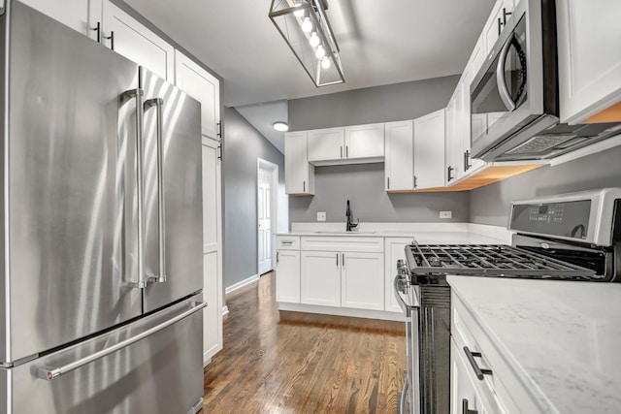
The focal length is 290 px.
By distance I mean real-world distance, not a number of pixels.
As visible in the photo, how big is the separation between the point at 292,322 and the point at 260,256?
7.47 feet

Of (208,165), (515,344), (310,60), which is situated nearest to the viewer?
(515,344)

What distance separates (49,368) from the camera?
0.91 metres

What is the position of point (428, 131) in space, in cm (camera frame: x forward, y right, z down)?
(308, 124, -80)

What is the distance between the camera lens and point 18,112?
86 centimetres

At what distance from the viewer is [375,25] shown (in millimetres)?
2453

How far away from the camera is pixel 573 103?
835mm

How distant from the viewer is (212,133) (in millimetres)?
2131

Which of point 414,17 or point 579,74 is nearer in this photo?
point 579,74

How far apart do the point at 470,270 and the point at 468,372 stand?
1.27ft

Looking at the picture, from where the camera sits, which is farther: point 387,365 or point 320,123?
point 320,123

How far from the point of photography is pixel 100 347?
107 centimetres

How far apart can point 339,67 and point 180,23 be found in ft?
4.48

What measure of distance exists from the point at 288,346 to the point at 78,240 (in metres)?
1.90

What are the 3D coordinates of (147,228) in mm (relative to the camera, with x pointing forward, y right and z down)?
(1243, -697, 91)

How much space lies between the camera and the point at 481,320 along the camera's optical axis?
65 cm

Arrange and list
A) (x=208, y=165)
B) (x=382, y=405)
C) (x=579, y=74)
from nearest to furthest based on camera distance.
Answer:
(x=579, y=74) < (x=382, y=405) < (x=208, y=165)

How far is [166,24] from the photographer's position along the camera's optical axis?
7.98 feet

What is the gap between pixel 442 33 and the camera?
8.40 feet

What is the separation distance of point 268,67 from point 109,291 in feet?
8.91

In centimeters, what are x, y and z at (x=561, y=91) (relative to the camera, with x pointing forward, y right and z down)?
(90, 78, -36)

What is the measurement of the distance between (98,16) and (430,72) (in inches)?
120
